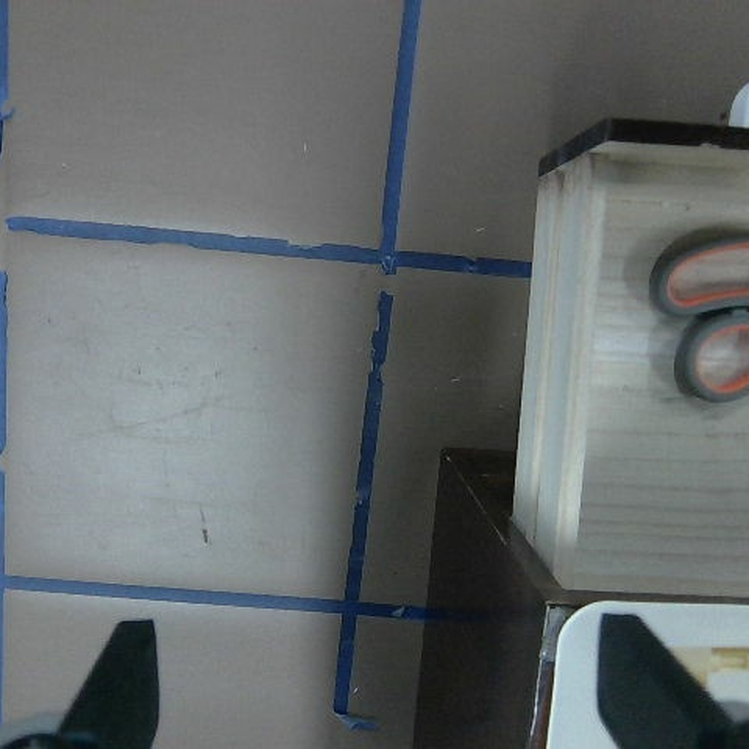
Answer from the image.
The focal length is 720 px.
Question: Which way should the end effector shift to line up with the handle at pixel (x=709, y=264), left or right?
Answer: Should be right.

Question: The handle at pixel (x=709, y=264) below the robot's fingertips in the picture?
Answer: No.

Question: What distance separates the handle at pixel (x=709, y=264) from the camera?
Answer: About 342 mm.

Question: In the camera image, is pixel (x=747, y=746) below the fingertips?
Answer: Yes.

